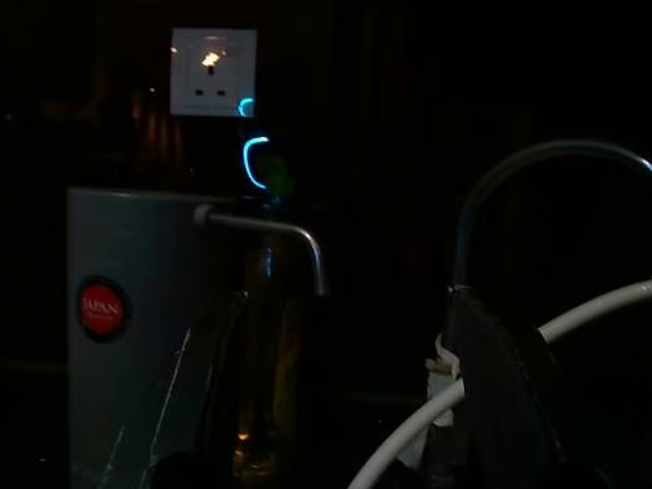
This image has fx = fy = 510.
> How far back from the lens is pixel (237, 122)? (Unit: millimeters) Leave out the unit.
479
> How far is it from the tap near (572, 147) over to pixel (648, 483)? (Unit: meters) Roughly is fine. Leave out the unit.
0.31
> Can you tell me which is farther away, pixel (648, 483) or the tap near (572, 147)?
pixel (648, 483)
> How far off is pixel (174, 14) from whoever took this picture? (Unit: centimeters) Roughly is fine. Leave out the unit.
47
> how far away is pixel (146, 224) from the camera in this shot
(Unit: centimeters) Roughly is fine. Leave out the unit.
34
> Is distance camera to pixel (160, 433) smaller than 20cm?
yes
